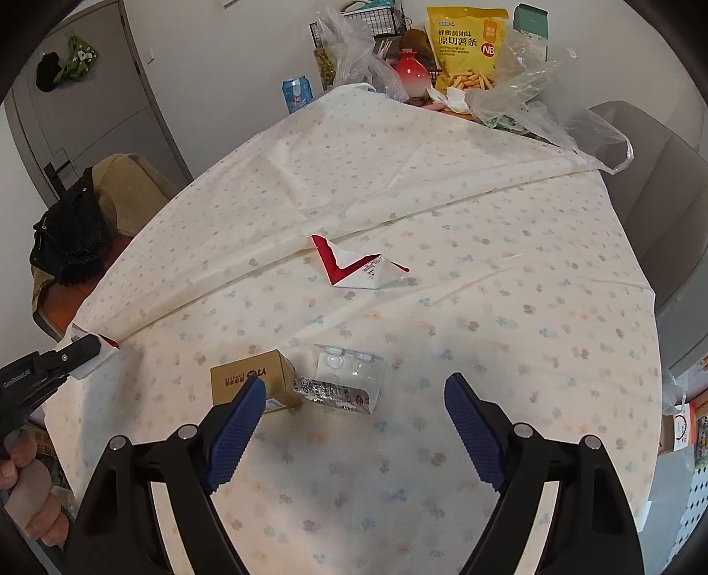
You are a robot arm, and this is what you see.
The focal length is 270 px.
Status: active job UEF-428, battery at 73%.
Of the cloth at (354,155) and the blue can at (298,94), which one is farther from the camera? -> The blue can.
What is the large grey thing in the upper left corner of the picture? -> A door
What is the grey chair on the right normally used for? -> Sitting on
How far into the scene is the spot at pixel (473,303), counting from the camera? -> Around 176 millimetres.
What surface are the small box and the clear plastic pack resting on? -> A table with a patterned cloth
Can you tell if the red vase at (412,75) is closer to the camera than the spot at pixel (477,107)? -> no
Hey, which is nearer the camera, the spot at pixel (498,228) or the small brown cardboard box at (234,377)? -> The small brown cardboard box at (234,377), by the look of it.
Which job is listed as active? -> The active job is UEF-428.
